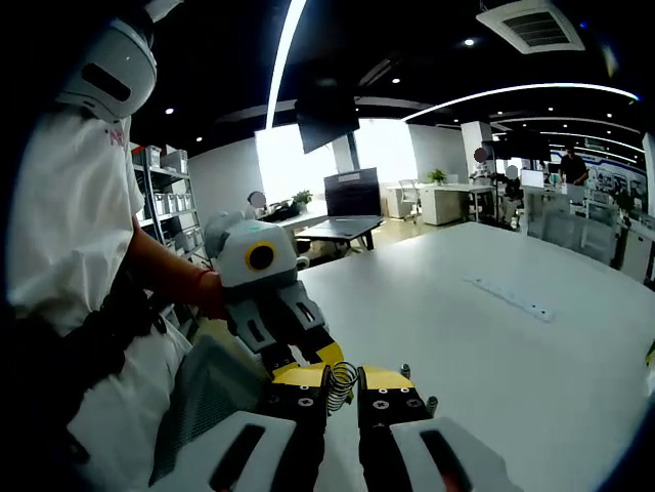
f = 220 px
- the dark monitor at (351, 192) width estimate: 0.21 m
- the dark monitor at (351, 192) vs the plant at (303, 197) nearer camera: The dark monitor
